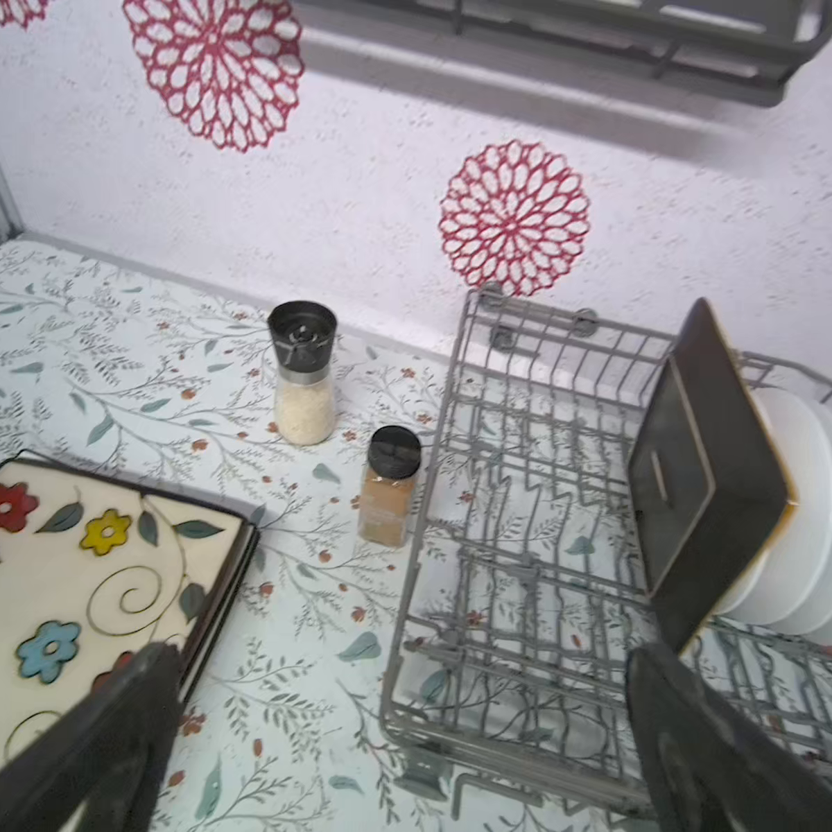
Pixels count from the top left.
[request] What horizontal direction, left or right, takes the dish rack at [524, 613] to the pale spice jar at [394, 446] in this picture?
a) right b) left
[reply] b
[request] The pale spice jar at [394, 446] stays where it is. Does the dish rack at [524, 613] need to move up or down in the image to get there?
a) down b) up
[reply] b
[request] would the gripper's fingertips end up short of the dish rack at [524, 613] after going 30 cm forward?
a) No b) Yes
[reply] a
